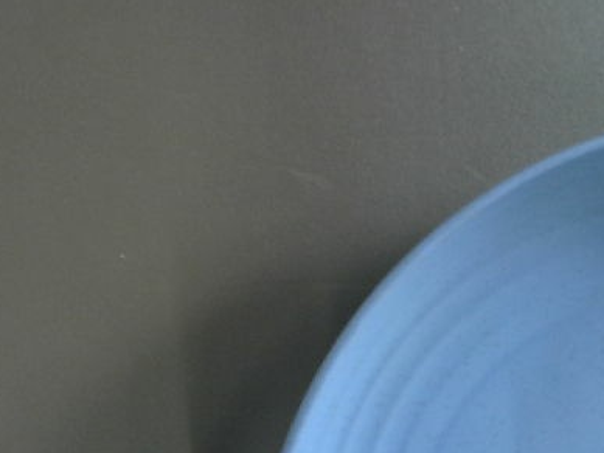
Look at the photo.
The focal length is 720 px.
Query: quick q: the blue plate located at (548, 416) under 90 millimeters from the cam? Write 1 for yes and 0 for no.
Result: 0
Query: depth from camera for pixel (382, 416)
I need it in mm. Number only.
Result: 182
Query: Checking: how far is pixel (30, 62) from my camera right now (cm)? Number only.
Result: 17.0
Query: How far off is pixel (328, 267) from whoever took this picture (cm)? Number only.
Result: 18.7
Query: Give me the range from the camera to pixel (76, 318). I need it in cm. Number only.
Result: 17.3
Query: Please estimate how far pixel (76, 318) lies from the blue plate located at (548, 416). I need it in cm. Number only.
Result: 12.6
